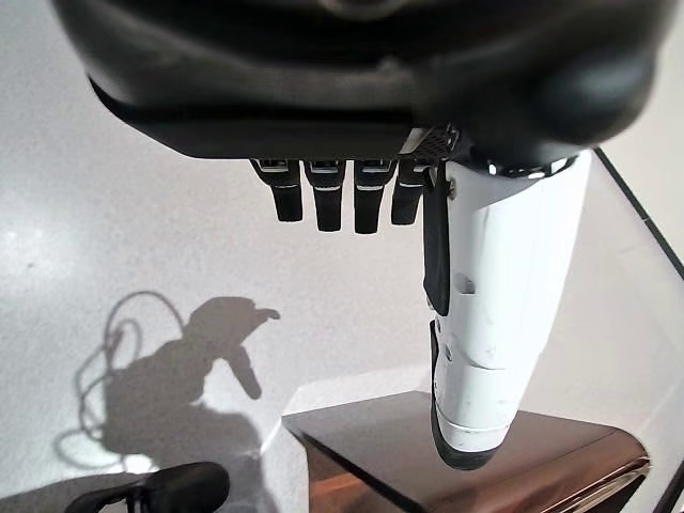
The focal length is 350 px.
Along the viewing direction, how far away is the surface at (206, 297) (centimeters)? 54.9 centimeters
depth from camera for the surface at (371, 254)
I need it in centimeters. 72.1 centimeters
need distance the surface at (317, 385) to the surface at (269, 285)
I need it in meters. 0.186 meters
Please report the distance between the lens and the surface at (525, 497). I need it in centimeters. 25.1 centimeters
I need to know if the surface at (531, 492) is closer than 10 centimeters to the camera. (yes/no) no
